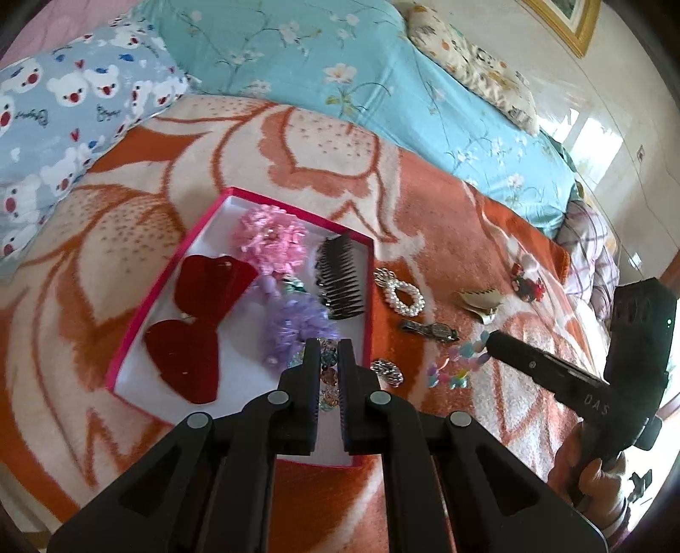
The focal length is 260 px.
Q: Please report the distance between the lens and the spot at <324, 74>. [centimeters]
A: ~43.0 centimeters
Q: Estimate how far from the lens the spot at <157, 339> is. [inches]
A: ~7.4 inches
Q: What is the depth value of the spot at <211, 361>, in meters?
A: ~0.191 meters
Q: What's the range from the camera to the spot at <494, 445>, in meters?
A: ~0.051 meters
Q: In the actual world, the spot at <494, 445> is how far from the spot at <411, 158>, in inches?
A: ~22.9 inches
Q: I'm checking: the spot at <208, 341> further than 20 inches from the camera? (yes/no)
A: no
